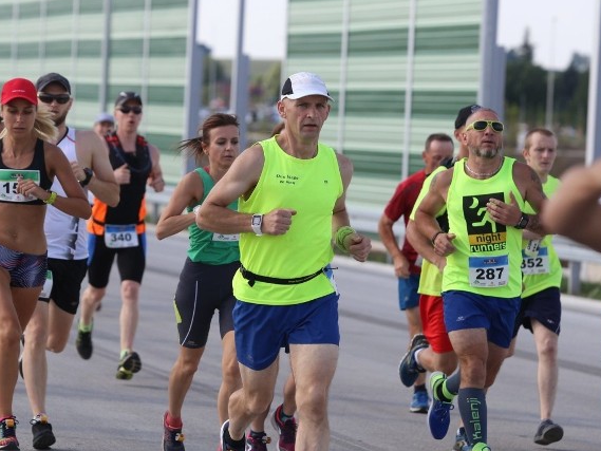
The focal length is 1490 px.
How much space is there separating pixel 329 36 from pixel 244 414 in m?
19.2

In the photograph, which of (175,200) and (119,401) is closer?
(175,200)

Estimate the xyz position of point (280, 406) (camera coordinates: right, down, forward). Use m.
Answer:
(-0.12, 1.08, 8.91)

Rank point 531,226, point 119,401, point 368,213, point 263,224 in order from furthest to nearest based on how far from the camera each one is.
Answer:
1. point 368,213
2. point 119,401
3. point 531,226
4. point 263,224

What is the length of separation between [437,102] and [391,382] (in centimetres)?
1182

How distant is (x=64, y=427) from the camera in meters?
9.18

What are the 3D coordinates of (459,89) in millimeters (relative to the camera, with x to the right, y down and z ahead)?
(2414, -2063, 22595)

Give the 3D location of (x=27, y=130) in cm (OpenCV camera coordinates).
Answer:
(-157, -55, 851)

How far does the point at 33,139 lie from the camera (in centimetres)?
862

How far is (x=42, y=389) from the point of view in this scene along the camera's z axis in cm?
868

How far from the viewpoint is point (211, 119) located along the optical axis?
8.73 meters

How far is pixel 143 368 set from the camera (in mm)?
11929

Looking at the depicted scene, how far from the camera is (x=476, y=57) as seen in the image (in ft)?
73.0

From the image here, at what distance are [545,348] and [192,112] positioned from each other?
21.4m

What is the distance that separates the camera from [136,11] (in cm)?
3297

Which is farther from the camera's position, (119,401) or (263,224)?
(119,401)

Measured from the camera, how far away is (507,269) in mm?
8330

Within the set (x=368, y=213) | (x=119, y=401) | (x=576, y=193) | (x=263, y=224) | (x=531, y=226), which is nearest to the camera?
(x=576, y=193)

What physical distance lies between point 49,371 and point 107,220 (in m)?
1.34

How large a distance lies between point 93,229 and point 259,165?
5.33m

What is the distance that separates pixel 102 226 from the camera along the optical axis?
39.6 feet

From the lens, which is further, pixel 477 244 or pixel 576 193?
pixel 477 244

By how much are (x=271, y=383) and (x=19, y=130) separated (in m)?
2.35
